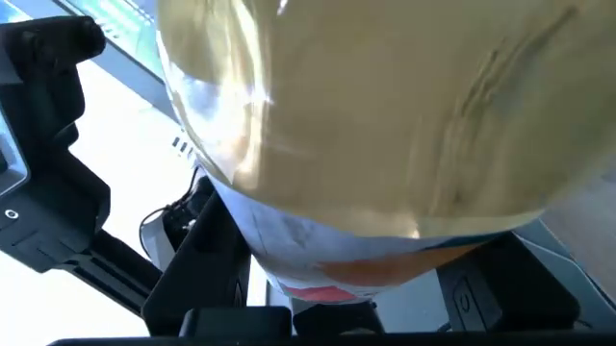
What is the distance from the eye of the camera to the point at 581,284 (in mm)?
907

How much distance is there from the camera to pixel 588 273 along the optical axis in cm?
89.7

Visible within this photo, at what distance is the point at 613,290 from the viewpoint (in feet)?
2.978
